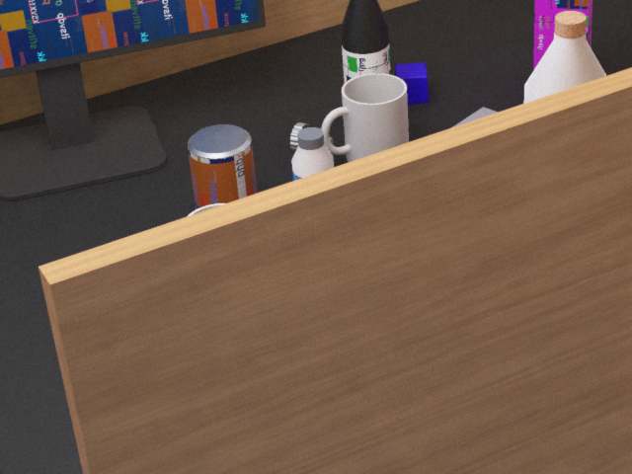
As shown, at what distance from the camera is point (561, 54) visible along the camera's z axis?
142.6 cm

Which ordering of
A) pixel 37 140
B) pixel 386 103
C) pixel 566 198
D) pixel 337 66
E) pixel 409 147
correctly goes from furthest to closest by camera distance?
pixel 337 66, pixel 37 140, pixel 386 103, pixel 566 198, pixel 409 147

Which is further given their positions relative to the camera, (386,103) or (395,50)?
(395,50)

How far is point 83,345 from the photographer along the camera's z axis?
0.81m

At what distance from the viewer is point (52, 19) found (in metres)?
1.77

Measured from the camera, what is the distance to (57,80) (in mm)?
1829

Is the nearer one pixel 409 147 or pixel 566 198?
pixel 409 147

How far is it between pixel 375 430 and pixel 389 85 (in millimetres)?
916

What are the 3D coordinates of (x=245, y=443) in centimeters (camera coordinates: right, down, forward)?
(-4.4, 12.9, 90.7)

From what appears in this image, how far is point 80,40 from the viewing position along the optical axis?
5.900 feet

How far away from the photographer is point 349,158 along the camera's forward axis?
5.964 feet

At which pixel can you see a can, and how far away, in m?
(221, 165), 1.652 m

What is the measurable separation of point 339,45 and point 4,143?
1.652ft

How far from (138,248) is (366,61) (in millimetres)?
1052

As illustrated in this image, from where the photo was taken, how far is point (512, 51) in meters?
2.04

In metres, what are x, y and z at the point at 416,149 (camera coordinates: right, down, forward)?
(0.060, -0.052, 0.871)

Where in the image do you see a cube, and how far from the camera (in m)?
(414, 81), 1.915 m

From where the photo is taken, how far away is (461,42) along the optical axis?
2072 mm

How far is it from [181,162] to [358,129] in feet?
0.79
